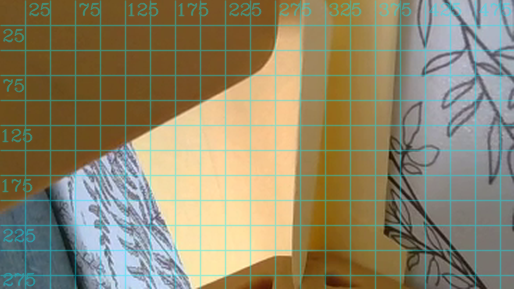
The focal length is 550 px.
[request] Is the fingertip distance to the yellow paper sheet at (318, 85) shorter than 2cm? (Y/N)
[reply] N
